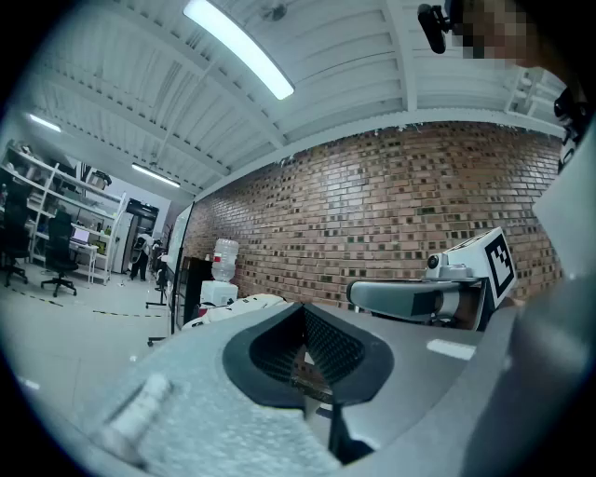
additional distance the spot at pixel (241, 185) beyond the spot at pixel (365, 192)	1.0 m
the backpack at (237, 306) z distance from camera	0.8 m
measured depth of the spot at pixel (308, 151)	1.5 m
more remote of the spot at pixel (240, 270) and the spot at pixel (305, 259)	the spot at pixel (240, 270)
viewer distance to the spot at pixel (369, 201)	1.0 m
the spot at pixel (222, 168) distance from viewpoint	2.5 m
